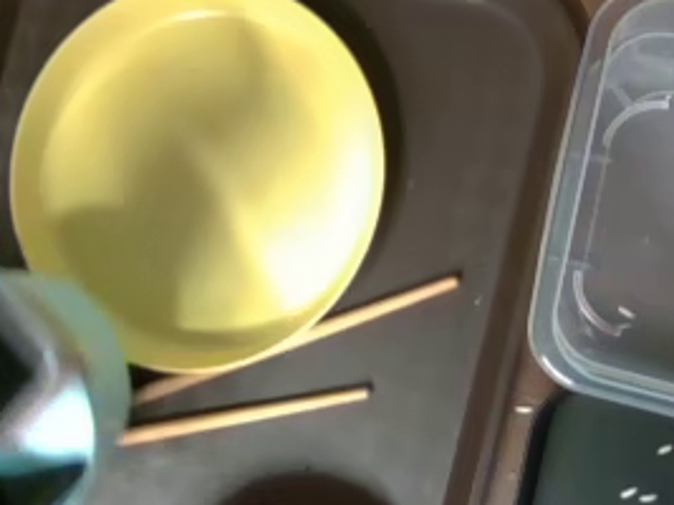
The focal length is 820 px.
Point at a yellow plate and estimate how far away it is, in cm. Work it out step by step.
Position in the image: (198, 152)
Edges: (66, 39), (337, 296)
Apparent size = √((337 − 66)² + (296 − 39)²) = 373 px
Real size ≈ 18.4 cm
Distance from the camera = focal length × real size / apparent size = 820 × 18.4 / 373 = 40.5 cm
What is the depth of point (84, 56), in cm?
40.9
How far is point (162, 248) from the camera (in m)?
0.401
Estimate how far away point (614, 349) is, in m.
0.339
